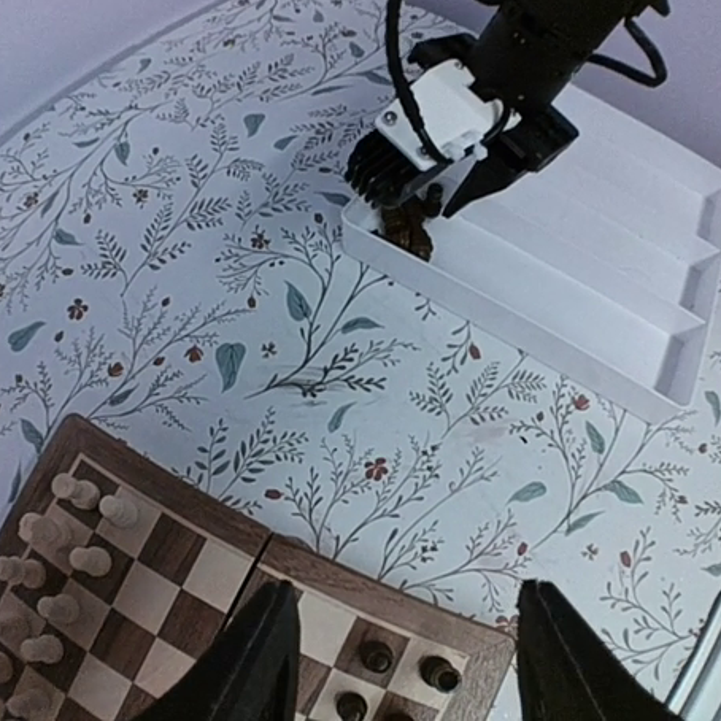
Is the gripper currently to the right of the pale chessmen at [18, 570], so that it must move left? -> yes
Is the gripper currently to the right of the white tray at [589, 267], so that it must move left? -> no
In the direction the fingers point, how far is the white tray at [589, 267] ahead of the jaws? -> ~317 mm
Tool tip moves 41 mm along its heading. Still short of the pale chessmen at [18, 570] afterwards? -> yes
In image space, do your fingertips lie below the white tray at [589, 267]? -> yes
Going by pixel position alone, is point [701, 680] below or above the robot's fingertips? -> below
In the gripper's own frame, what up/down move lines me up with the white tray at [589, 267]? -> down by 39 mm
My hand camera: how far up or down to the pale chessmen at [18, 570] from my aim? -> down by 111 mm
